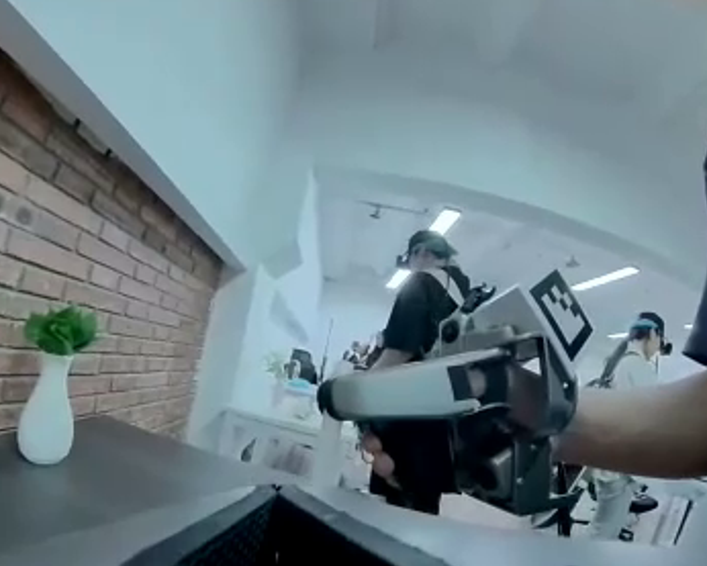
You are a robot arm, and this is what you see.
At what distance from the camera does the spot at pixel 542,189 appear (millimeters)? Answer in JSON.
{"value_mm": 1822}
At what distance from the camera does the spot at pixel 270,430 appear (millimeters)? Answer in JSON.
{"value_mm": 1245}
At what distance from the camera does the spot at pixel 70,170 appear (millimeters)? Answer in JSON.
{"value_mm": 498}
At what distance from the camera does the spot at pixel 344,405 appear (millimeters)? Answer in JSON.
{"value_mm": 150}
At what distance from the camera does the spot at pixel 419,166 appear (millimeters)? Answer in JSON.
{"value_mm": 1798}
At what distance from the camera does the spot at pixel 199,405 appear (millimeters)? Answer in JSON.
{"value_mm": 1285}
